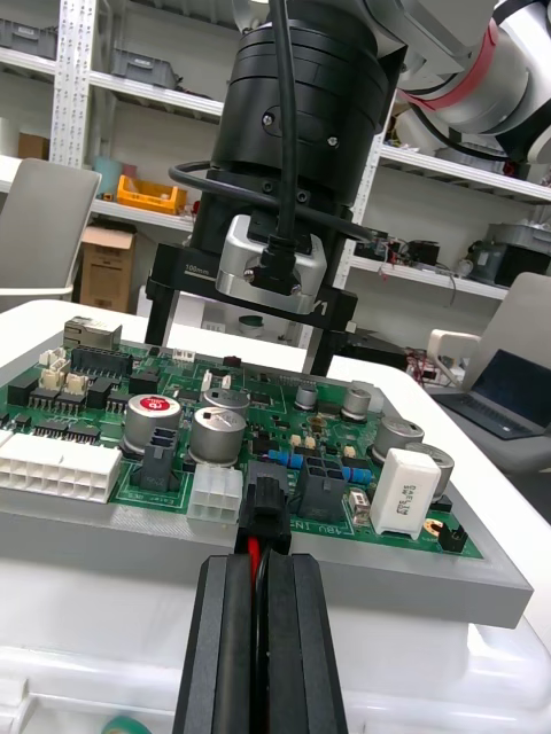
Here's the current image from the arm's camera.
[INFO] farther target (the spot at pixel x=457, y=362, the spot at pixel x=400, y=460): spot at pixel x=457, y=362
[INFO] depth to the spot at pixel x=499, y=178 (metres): 2.36
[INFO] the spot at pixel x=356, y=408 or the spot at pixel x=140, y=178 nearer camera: spot at pixel x=356, y=408
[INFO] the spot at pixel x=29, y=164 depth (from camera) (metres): 1.27
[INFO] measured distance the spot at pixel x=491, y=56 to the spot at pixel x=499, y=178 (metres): 2.44
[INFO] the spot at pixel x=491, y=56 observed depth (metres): 0.30
